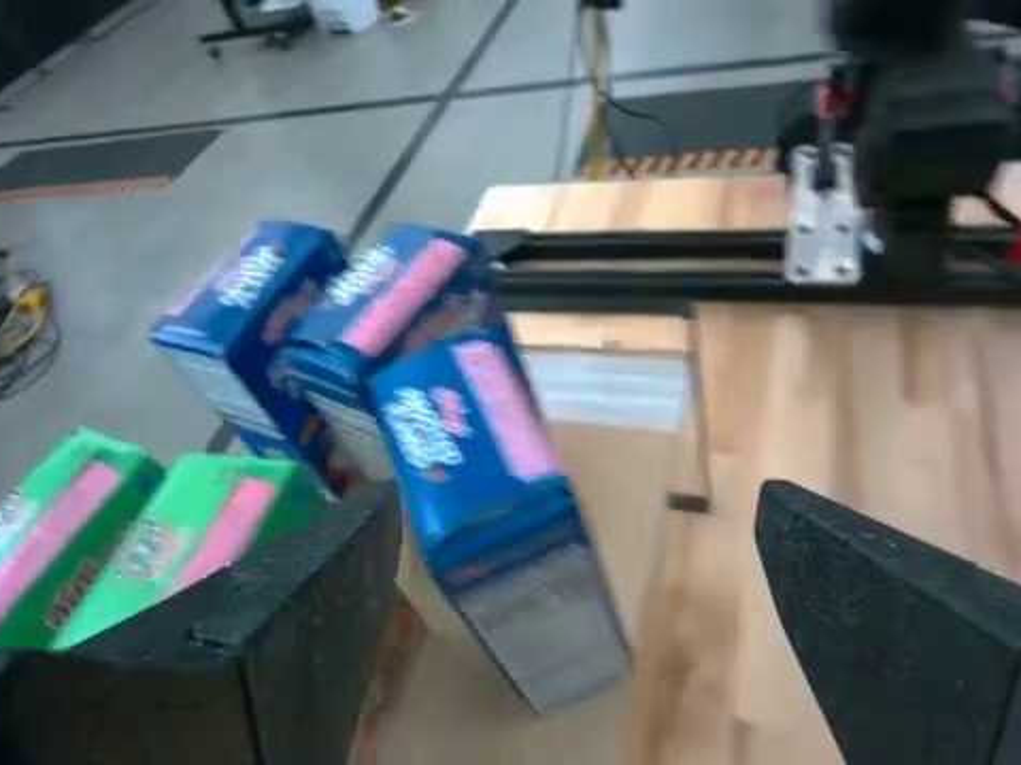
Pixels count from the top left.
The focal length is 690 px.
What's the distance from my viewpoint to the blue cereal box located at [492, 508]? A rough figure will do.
About 0.17 meters.
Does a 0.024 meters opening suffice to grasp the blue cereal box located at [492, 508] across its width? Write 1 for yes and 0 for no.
0
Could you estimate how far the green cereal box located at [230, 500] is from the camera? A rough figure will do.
About 0.19 meters.
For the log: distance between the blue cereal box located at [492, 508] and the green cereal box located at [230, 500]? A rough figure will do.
About 0.08 meters.
